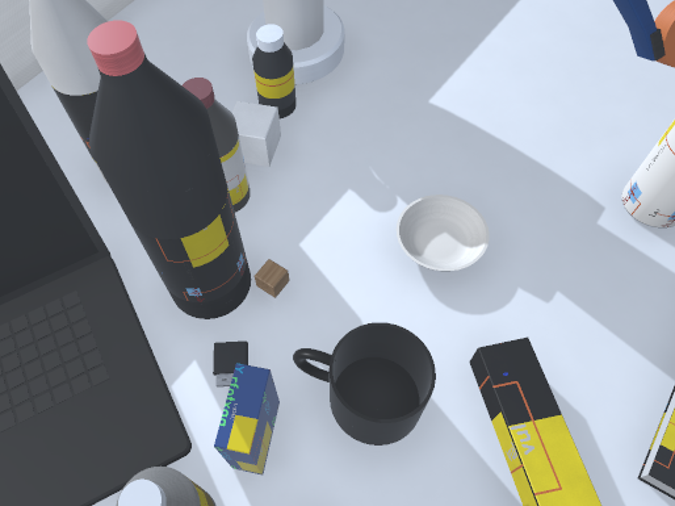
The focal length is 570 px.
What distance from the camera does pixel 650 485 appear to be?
50.2 cm

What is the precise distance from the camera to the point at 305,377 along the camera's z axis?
0.547 metres

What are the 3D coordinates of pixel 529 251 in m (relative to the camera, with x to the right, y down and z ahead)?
(0.199, 0.000, 0.622)

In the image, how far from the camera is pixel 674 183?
0.579 meters

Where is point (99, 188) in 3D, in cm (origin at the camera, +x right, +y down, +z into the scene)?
(-28.9, -7.7, 66.4)

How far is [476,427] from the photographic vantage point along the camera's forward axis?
1.723 feet

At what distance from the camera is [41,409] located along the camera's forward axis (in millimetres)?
512

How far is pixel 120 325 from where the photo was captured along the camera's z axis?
1.836 ft

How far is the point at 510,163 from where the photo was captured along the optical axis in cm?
68.2

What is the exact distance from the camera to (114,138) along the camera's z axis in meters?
0.365

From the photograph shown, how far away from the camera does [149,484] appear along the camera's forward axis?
37.1cm
